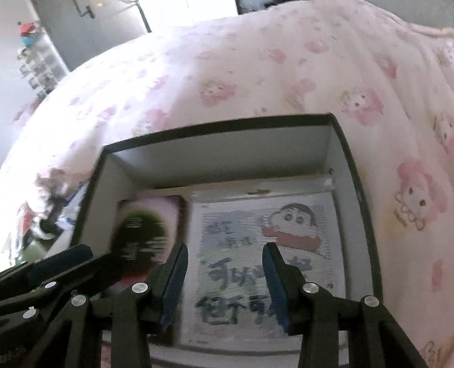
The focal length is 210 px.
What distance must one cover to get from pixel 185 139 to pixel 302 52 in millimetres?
417

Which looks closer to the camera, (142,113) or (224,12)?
(142,113)

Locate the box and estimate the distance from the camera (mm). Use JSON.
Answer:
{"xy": [220, 128], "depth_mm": 234}

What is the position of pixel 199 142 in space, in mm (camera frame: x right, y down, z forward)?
(-32, -48, 244)

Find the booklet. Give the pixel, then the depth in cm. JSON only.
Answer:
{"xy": [144, 228], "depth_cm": 25.9}

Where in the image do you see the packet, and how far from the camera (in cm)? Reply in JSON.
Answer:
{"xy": [234, 228], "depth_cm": 24.0}

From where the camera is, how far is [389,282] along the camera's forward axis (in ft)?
0.523

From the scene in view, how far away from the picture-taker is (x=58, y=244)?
288 millimetres

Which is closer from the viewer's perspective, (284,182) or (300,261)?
(300,261)

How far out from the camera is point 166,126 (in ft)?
1.315

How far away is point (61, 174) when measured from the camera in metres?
0.328

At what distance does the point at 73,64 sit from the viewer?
1892mm

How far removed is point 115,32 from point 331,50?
80.49 inches

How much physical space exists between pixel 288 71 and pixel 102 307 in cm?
49.8

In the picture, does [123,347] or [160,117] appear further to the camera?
[160,117]

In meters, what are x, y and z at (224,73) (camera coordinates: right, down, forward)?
(-0.005, -0.268, 0.472)

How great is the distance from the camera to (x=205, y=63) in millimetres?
531

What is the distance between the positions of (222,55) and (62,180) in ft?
1.692

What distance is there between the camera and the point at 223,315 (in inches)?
7.43

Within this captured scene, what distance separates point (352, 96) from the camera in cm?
30.3
